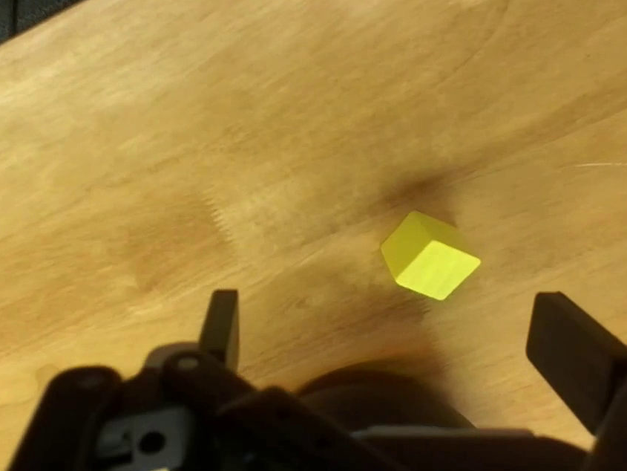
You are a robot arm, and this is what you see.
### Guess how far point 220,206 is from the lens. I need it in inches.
11.0

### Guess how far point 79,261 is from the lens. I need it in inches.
11.1

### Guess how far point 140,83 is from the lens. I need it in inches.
9.7

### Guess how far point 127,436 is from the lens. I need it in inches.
4.2

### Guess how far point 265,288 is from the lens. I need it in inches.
12.0

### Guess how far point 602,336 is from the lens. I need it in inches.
5.2

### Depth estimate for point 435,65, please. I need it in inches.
10.2

